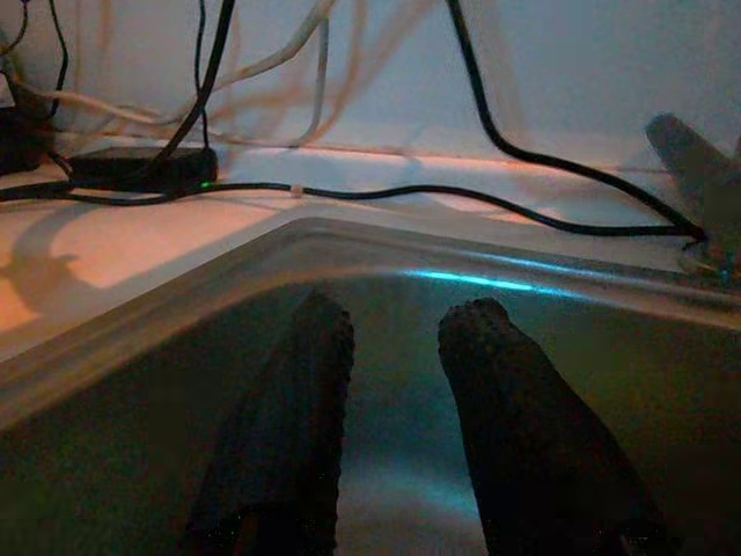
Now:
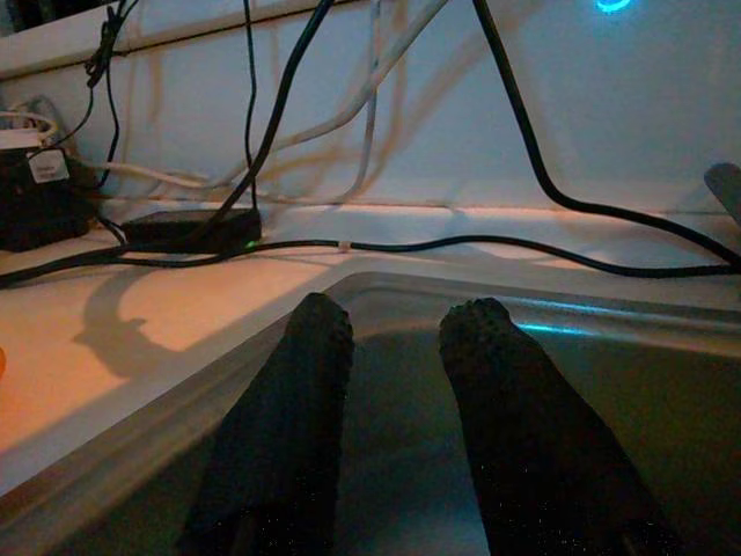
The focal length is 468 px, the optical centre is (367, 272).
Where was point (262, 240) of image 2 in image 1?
[216, 182]
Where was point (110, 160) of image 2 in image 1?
[59, 89]
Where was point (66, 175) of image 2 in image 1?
[11, 103]
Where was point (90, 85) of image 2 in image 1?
[24, 1]
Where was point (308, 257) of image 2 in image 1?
[257, 201]
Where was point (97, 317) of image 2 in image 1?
[28, 252]
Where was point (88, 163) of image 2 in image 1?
[35, 91]
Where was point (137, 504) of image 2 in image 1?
[35, 436]
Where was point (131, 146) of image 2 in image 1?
[82, 76]
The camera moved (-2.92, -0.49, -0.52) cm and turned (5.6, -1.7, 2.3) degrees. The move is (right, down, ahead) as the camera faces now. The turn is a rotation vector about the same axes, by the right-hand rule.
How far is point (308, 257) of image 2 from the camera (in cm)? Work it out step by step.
Match in image 1: (257, 201)
Lens distortion: small
Without the rotation = (257, 201) rotated by (-5.6, 1.7, -2.3) degrees = (271, 252)
Parallax in x = 271 - 308 = -37 px
Pixels from centre = 271 - 367 = -96 px
Depth = (focal length × move right - pixels from centre × move ahead) / parallax = (468 × (-2.92) - (-96) × (-0.52)) / (-37) = (-1366.56 - 49.92) / (-37) = -1416.48 / (-37) = 38.3 cm
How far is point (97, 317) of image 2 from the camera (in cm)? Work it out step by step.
Match in image 1: (28, 252)
Lens distortion: small
Without the rotation = (28, 252) rotated by (-5.6, 1.7, -2.3) degrees = (48, 311)
Parallax in x = 48 - 97 = -49 px
Pixels from centre = 48 - 367 = -319 px
Depth = (focal length × move right - pixels from centre × move ahead) / parallax = (468 × (-2.92) - (-319) × (-0.52)) / (-49) = (-1366.56 - 165.88) / (-49) = -1532.44 / (-49) = 31.3 cm
